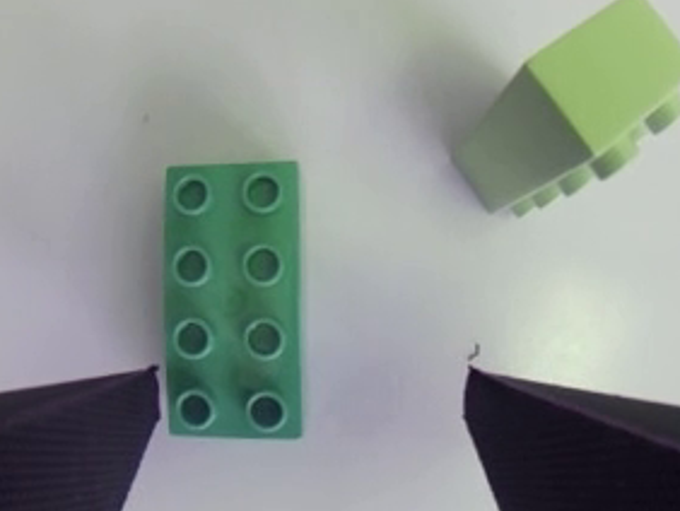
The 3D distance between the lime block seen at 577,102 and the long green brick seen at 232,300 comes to 8.0 centimetres.
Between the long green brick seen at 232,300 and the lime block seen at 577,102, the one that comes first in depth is the lime block.
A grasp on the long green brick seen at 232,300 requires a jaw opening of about 3.1 centimetres.
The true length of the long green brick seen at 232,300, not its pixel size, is 6.1 centimetres.
